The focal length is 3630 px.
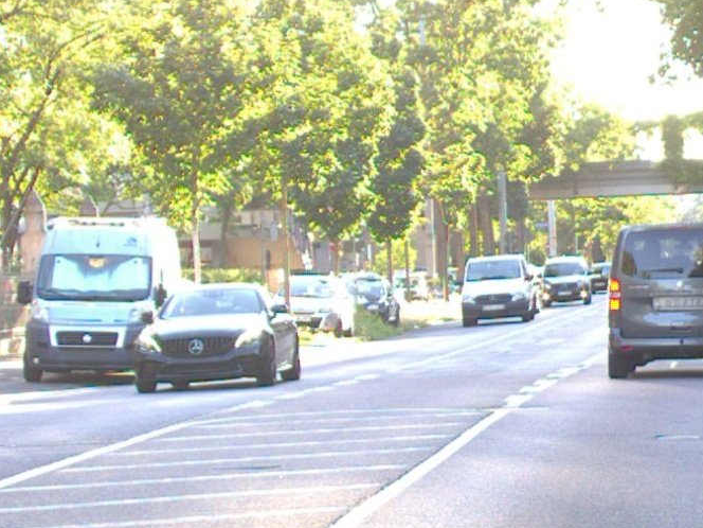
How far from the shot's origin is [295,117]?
227 feet

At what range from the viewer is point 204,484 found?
24904mm

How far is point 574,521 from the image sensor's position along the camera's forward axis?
20942 mm

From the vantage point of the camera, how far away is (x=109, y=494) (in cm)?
2395

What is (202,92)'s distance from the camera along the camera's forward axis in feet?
227

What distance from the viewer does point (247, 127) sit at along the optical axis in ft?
226
